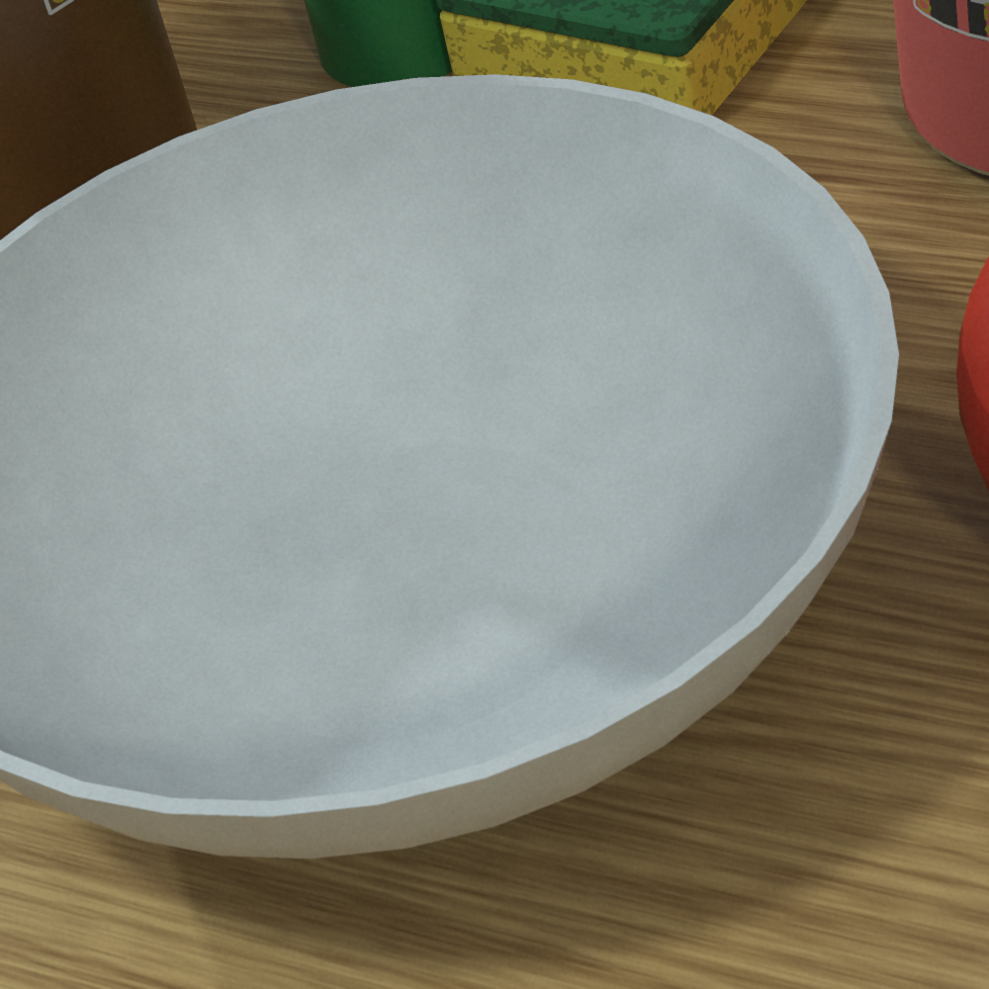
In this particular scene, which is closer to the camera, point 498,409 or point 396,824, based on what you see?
point 396,824

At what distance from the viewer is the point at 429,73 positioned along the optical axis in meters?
0.621

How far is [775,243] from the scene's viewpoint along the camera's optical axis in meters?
0.495

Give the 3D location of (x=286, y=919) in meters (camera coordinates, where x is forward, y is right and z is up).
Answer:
(0.450, -0.035, -0.072)

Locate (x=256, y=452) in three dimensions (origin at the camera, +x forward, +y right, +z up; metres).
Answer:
(0.530, -0.047, 0.008)

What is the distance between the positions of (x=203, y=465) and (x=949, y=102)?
17.1 cm

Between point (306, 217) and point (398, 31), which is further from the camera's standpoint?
point (398, 31)

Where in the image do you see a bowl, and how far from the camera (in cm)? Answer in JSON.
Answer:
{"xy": [416, 457], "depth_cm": 52.2}

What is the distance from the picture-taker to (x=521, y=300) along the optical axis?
532 millimetres

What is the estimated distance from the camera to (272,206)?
1.765 ft

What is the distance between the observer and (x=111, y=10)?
54.6 cm

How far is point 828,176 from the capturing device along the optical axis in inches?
22.45

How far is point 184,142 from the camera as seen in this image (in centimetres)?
53.0

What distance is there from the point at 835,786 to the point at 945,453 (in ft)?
0.272

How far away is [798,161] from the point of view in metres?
0.576

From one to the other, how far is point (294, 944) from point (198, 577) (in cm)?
9.0

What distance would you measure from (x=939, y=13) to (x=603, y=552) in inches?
5.30

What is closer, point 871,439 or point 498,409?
point 871,439
